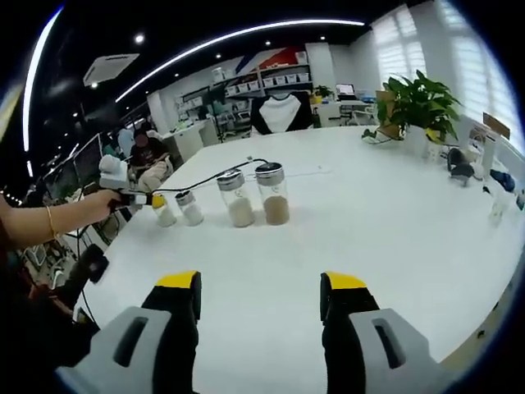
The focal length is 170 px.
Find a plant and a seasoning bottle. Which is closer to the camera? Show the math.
Plant: at (321, 90), depth ≈ 256.4 cm
Seasoning bottle: at (268, 172), depth ≈ 31.2 cm
Comparison: 31.2 < 256.4
Closer to the camera: seasoning bottle
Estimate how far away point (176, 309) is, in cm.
6.3
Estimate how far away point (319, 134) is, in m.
0.892
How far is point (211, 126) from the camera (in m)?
3.873
